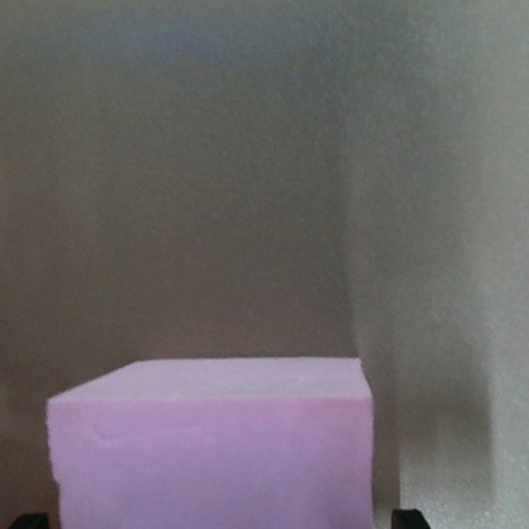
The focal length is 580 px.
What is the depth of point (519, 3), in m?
0.155
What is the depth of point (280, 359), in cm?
16.2
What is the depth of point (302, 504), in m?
0.108
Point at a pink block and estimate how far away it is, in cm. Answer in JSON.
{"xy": [214, 504], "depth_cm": 10.9}
